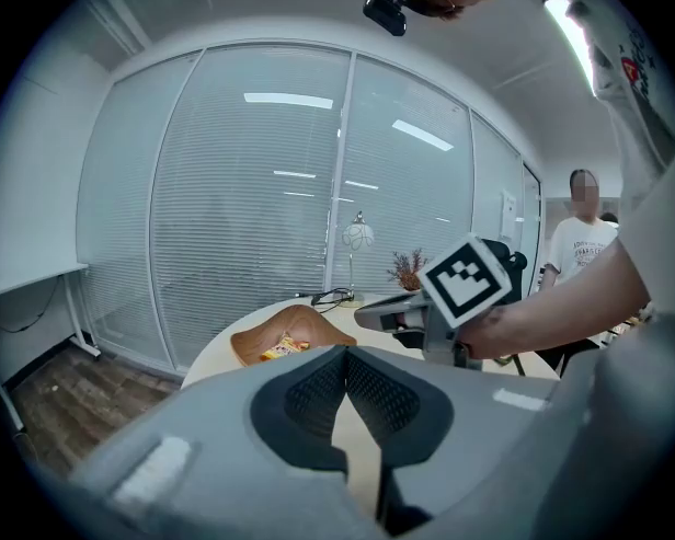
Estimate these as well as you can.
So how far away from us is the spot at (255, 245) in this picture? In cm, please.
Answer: That's 79.8 cm.
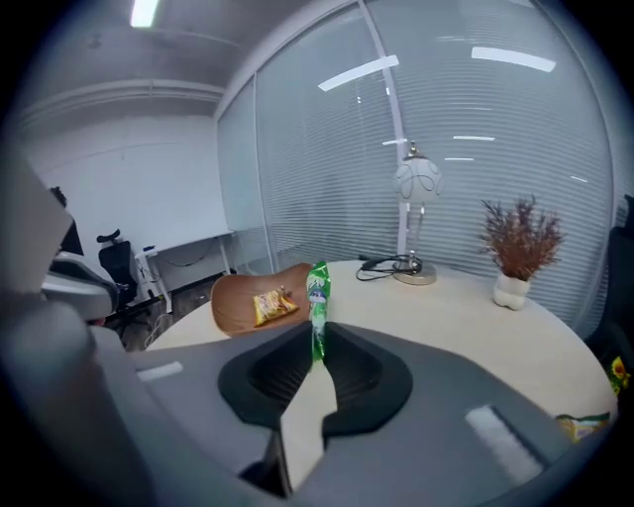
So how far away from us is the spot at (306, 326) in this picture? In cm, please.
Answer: That's 9.7 cm.
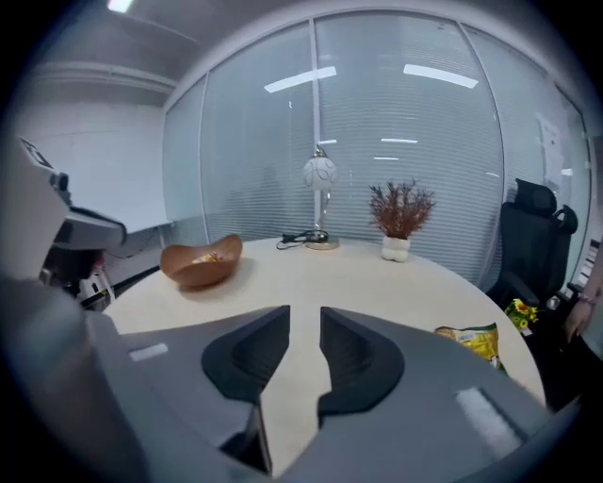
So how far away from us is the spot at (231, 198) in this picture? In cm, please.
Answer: That's 98.8 cm.
